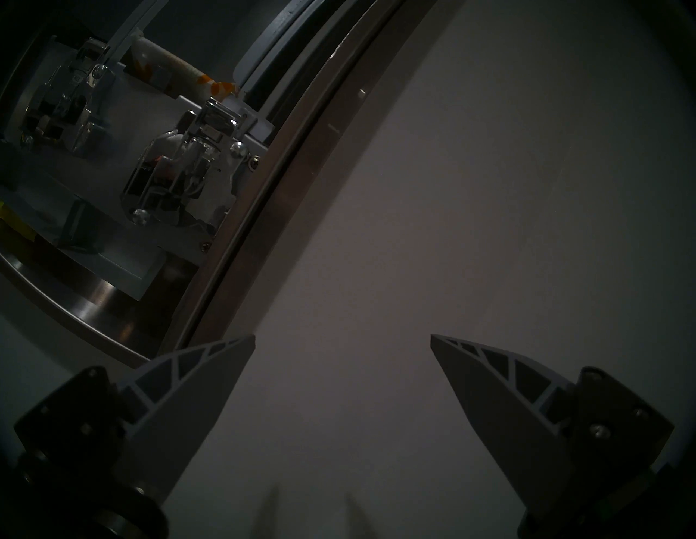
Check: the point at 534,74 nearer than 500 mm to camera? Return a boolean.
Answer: True
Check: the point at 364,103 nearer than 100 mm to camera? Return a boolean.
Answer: False
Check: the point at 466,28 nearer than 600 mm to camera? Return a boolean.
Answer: True
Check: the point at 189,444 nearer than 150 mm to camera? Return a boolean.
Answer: True
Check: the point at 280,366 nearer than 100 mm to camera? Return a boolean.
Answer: False
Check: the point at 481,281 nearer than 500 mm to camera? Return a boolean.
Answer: True
